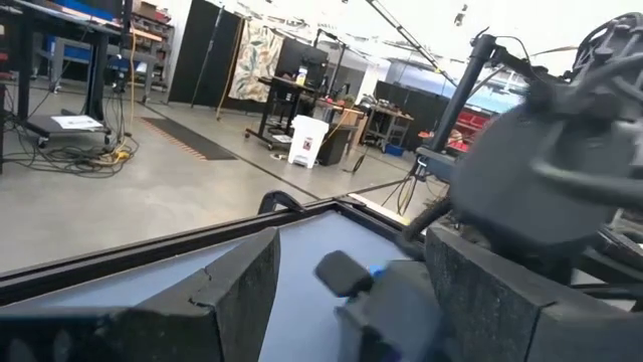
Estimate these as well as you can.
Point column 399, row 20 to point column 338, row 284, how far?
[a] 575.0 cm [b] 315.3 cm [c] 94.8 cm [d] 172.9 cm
[a] 575.0 cm
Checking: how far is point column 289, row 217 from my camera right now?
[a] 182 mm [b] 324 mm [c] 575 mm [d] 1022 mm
[c] 575 mm
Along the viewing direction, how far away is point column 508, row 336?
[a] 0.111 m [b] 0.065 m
[b] 0.065 m
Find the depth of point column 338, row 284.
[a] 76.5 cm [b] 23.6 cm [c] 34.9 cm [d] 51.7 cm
[b] 23.6 cm
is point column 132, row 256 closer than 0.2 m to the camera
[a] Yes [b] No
[b] No
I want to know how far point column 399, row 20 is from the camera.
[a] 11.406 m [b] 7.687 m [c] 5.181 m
[c] 5.181 m
